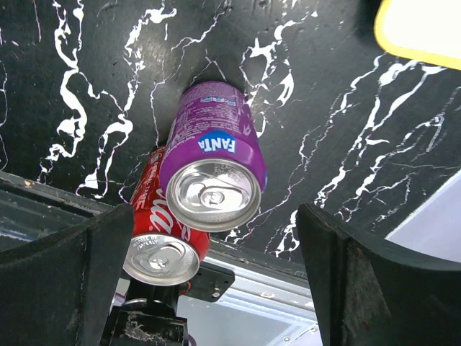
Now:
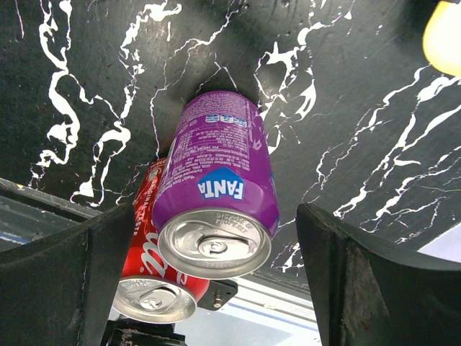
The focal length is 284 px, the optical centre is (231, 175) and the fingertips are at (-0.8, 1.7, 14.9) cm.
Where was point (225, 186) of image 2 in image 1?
[220, 142]
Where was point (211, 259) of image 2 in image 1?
[211, 211]
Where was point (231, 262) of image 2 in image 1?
[228, 215]
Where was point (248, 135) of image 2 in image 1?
[237, 113]
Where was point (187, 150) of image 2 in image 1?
[187, 121]
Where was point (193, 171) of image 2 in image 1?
[193, 133]
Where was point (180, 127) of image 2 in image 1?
[178, 111]
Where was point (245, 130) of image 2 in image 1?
[235, 107]
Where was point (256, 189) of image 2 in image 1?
[246, 146]
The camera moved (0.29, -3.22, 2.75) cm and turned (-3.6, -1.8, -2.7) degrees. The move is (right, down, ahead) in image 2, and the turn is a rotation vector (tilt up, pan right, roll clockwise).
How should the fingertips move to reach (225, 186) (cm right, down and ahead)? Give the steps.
Same point in image 1: (220, 142)
Lens distortion: small
Without the rotation = (220, 142) rotated by (3.6, 1.8, 2.7) degrees = (231, 124)
Shift in y = 124 − 186 = -62 px
Pixels from centre = 124 − 175 = -51 px
Depth = (focal length × move down − pixels from centre × move ahead) ÷ shift = (284 × (-3.22) − (-51) × 2.75) ÷ (-62) = (-914.48 − (-140.25)) ÷ (-62) = -774.23 ÷ (-62) = 12.5 cm
Right of the camera = (x − centre x) × depth ÷ focal length = (225 − 231) × 12.5 ÷ 284 = -0.3 cm
Down from the camera = (y − centre y) × depth ÷ focal length = (186 − 175) × 12.5 ÷ 284 = 0.5 cm
From the fingertips = (right, down, depth) − fingertips = (-0.3, 0.5, 12.5) − (-0.8, 1.7, 14.9) = (0.5, -1.2, -2.4) cm
Would the fingertips close on that exact spot? no
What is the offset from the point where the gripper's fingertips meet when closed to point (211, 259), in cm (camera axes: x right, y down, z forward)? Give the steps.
Same point in image 1: (211, 211)
Lens distortion: small
Without the rotation = (211, 211) rotated by (3.6, 1.8, 2.7) degrees = (219, 192)
Shift in y = 192 − 259 = -67 px
Pixels from centre = 192 − 175 = 17 px
Depth = (focal length × move down − pixels from centre × move ahead) ÷ shift = (284 × (-3.22) − 17 × 2.75) ÷ (-67) = (-914.48 − 46.75) ÷ (-67) = -961.23 ÷ (-67) = 14.3 cm
Right of the camera = (x − centre x) × depth ÷ focal length = (211 − 231) × 14.3 ÷ 284 = -1.0 cm
Down from the camera = (y − centre y) × depth ÷ focal length = (259 − 175) × 14.3 ÷ 284 = 4.2 cm
From the fingertips = (right, down, depth) − fingertips = (-1.0, 4.2, 14.3) − (-0.8, 1.7, 14.9) = (-0.2, 2.5, -0.6) cm
Would the fingertips close on that exact spot? maybe
